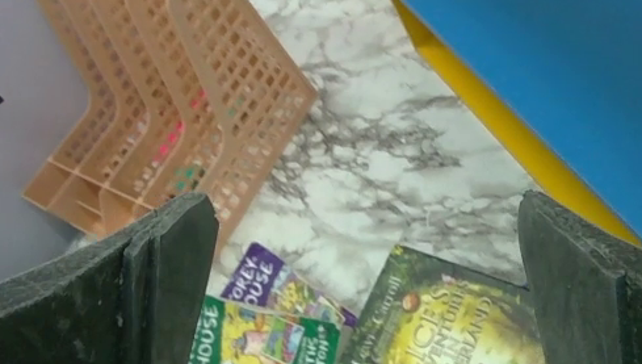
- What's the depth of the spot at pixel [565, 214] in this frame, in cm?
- About 11.6 cm from the camera.
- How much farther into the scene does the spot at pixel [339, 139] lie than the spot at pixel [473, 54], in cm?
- It's 22.5 cm deeper.
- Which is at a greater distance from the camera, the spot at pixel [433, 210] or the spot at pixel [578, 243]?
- The spot at pixel [433, 210] is deeper.
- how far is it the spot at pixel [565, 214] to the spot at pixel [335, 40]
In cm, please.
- I'd say 79.7 cm.
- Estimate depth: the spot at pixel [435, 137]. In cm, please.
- The spot at pixel [435, 137] sits about 69.5 cm away.
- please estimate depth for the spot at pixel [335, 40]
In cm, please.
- 87.9 cm from the camera.
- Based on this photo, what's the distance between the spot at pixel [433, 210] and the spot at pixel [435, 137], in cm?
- It's about 10.2 cm.
